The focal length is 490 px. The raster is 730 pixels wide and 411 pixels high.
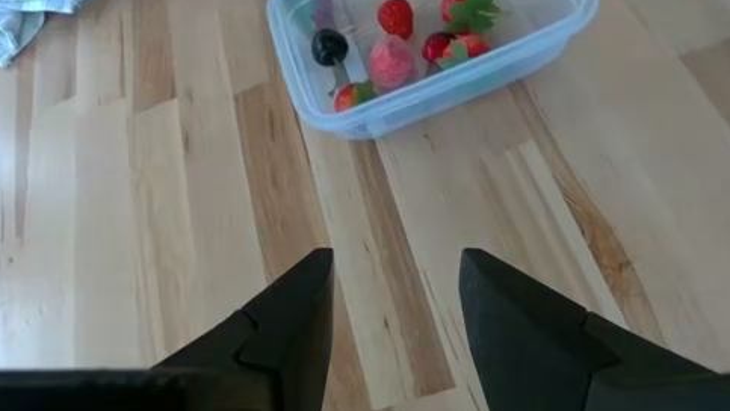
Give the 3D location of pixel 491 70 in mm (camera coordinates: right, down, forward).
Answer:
(65, -69, 248)

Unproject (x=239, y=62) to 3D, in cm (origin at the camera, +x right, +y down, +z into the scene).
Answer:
(-9.3, -10.6, 35.8)

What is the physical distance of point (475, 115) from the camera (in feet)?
0.964

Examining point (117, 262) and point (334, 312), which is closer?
point (334, 312)

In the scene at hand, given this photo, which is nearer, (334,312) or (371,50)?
(334,312)

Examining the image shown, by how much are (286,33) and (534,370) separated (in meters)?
0.260

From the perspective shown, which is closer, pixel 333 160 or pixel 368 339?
pixel 368 339

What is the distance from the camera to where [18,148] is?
387 millimetres

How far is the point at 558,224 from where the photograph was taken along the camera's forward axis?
260mm

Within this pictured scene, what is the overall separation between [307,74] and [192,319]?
165mm

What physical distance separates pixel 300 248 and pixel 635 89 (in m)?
0.214

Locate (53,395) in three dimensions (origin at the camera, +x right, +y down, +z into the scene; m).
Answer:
(-0.022, 0.013, 0.035)

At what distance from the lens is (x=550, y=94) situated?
0.940ft

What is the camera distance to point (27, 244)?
348mm

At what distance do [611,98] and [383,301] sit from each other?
0.567 ft

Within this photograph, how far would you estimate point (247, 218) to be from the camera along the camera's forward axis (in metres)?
0.309

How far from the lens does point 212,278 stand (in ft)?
0.984

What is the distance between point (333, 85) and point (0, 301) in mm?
273

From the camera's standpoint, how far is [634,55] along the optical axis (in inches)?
11.12

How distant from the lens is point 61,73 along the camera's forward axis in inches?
16.06

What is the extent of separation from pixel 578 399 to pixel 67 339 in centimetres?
33.4
